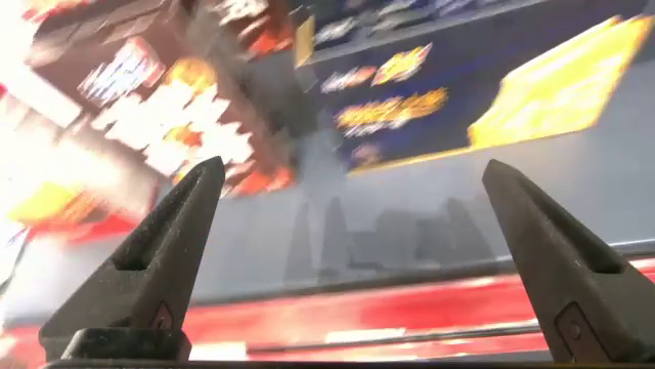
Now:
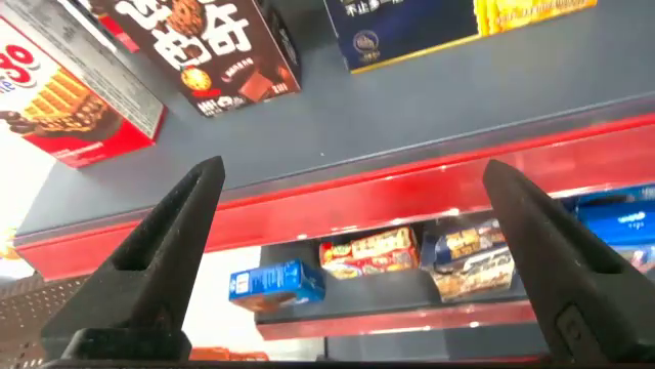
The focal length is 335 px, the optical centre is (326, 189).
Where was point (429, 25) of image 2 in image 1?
[428, 140]
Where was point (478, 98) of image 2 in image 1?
[475, 223]
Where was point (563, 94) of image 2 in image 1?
hidden
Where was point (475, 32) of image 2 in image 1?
[470, 145]
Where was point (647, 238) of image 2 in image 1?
hidden
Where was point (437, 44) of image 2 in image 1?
[435, 153]
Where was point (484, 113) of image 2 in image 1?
[481, 241]
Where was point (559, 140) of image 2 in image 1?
hidden
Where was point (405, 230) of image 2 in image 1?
hidden
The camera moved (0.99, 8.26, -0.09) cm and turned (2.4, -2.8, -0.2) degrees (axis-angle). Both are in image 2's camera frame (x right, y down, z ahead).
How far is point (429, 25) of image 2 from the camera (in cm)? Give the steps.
Match in image 1: (428, 140)
Lens distortion: small
Corrected for the turn = (428, 140) rotated by (-2.4, 2.8, 0.2) degrees = (446, 154)
Parallax in y = 154 - 25 = 129 px
Pixels from centre = 154 - 189 = -35 px
Depth = (focal length × move down - pixels from centre × move ahead) / parallax = (335 × 8.26 - (-35) × (-0.09)) / 129 = (2767.1 - 3.15) / 129 = 2763.95 / 129 = 21.4 cm
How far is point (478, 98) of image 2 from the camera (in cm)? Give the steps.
Match in image 1: (475, 223)
Lens distortion: small
Corrected for the turn = (475, 223) rotated by (-2.4, 2.8, 0.2) degrees = (496, 239)
Parallax in y = 239 - 98 = 141 px
Pixels from centre = 239 - 189 = 50 px
Depth = (focal length × move down - pixels from centre × move ahead) / parallax = (335 × 8.26 - 50 × (-0.09)) / 141 = (2767.1 - (-4.5)) / 141 = 2771.6 / 141 = 19.7 cm
